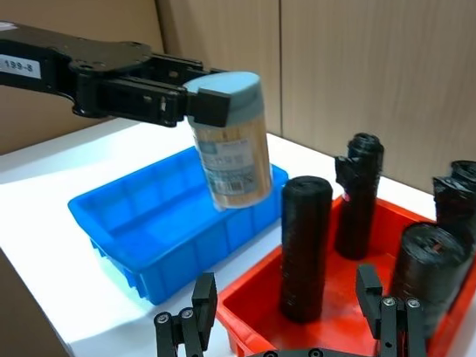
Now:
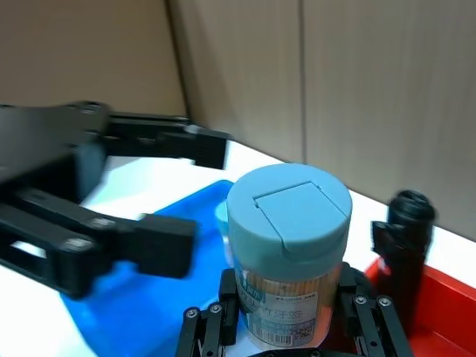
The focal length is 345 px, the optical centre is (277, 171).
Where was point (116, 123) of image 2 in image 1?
[157, 58]
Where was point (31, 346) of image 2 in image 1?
[48, 269]
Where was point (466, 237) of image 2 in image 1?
[415, 188]
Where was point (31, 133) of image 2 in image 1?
[111, 51]
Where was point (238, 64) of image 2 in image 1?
[220, 39]
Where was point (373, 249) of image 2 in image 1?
[336, 180]
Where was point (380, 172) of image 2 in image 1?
[346, 135]
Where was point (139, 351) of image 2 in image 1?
[151, 256]
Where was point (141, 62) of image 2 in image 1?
[127, 35]
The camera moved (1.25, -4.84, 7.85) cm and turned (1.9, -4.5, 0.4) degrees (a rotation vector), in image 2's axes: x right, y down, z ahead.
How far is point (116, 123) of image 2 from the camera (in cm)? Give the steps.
Match in image 1: (157, 58)
Lens distortion: small
With the camera's turn undone = (157, 58) rotated by (-1.9, 4.5, -0.4) degrees = (187, 74)
Disparity in x = 187 - 116 = 71 px
Pixels from centre = 187 - 277 = -90 px
Depth = (focal length * move right - pixels from centre * move ahead) / disparity = (345 * 1.25 - (-90) * 7.85) / 71 = (431.25 - (-706.5)) / 71 = 1137.75 / 71 = 16.0 cm
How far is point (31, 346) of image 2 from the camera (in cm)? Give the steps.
Match in image 1: (48, 269)
Lens distortion: small
With the camera's turn undone = (48, 269) rotated by (-1.9, 4.5, -0.4) degrees = (84, 278)
Disparity in y = 278 - 346 = -68 px
Pixels from centre = 278 - 171 = 107 px
Depth = (focal length * move down - pixels from centre * move ahead) / disparity = (345 * (-4.84) - 107 * 7.85) / (-68) = (-1669.8 - 839.95) / (-68) = -2509.75 / (-68) = 36.9 cm
